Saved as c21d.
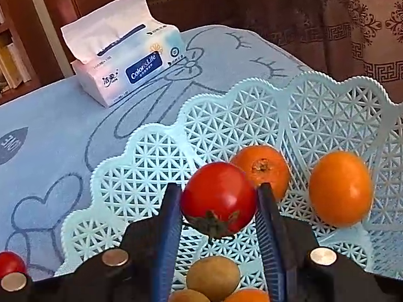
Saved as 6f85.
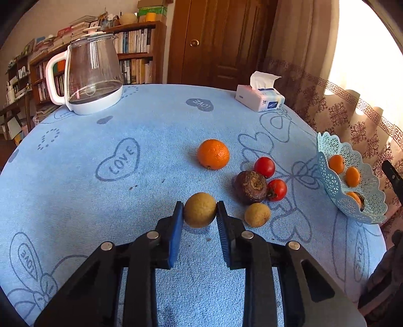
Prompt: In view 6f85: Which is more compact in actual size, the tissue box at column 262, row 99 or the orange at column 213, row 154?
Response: orange

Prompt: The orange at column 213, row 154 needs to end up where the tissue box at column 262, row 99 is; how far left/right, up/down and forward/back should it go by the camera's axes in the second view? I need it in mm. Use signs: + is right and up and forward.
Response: +140, +153, +160

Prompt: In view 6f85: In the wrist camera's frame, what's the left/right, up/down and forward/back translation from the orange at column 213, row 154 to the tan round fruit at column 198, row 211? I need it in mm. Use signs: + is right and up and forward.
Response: -16, -47, -70

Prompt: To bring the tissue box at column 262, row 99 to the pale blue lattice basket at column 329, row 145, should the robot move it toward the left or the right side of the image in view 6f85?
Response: right

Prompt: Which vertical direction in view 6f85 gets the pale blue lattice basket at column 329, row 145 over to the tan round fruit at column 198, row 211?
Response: down

